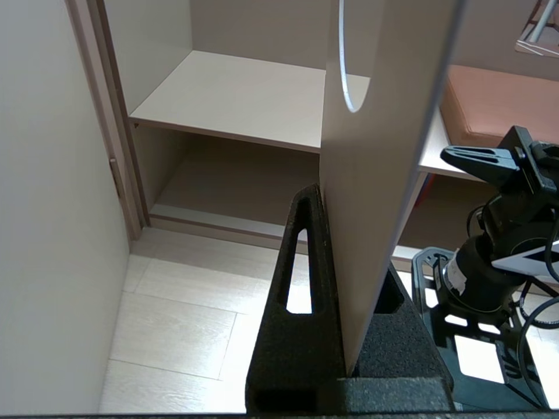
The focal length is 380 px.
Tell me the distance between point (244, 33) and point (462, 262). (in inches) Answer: 38.8
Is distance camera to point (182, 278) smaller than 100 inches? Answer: Yes.
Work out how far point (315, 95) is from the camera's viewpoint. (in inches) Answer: 43.8
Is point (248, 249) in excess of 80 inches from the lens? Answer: No.
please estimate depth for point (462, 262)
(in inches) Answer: 18.8
